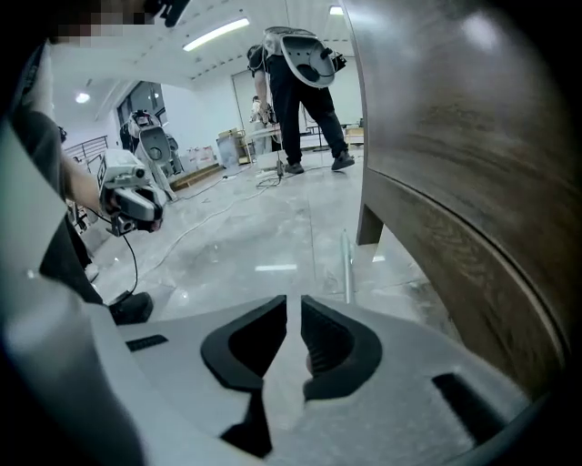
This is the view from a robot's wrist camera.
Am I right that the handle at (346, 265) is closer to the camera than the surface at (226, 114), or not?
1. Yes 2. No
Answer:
1
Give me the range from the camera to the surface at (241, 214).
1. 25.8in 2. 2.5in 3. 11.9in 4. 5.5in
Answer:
1
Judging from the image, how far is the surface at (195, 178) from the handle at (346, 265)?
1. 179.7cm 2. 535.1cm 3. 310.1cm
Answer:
3
